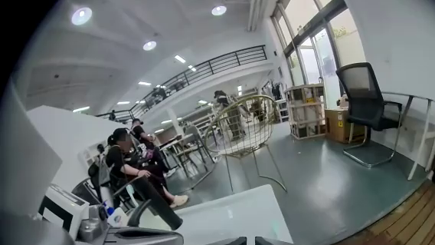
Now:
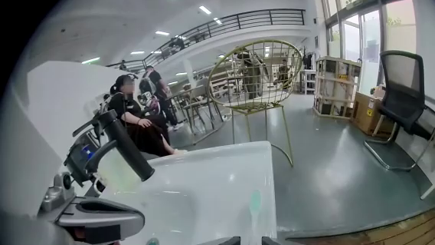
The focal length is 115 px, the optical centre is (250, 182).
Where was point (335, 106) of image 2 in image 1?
[310, 127]
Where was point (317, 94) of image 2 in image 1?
[292, 121]
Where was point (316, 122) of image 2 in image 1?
[297, 146]
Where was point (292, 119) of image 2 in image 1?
[276, 149]
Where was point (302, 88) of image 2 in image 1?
[277, 117]
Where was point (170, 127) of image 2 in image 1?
[164, 175]
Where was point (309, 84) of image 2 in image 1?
[282, 112]
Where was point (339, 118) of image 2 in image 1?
[316, 137]
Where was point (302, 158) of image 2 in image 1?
[294, 182]
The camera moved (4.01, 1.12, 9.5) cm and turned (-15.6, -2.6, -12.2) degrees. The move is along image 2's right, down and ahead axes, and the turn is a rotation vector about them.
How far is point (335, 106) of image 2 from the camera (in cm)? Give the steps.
Same point in image 1: (310, 127)
Lens distortion: too large to triangulate
Depth: about 133.4 cm
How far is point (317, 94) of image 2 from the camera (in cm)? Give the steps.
Same point in image 1: (292, 121)
Lens distortion: too large to triangulate
Depth: about 148.5 cm
